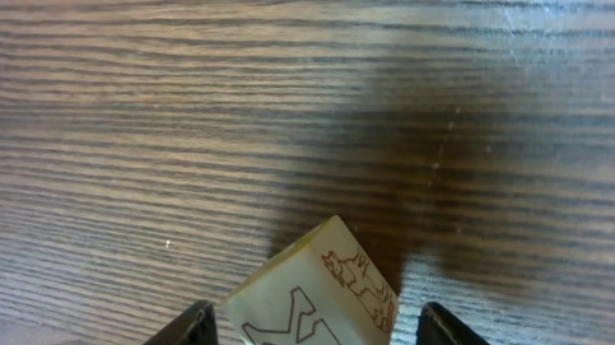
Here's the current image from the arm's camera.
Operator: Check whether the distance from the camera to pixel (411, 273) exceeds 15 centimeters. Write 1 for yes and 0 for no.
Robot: 0
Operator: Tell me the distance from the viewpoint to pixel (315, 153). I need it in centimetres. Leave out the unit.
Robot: 11.7
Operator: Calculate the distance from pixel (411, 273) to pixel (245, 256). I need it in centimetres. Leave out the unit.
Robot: 5.1
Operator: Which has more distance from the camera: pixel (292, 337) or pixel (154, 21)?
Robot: pixel (154, 21)
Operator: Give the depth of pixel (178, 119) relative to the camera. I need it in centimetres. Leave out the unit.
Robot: 13.0
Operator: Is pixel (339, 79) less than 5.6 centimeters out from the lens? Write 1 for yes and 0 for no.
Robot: 0
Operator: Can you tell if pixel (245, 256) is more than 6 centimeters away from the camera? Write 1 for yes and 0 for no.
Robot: 1
